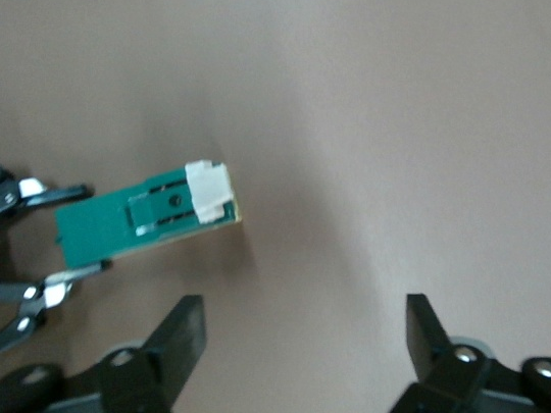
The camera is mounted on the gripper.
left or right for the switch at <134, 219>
Left.
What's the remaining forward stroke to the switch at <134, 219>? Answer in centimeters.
Approx. 11.0 centimeters.
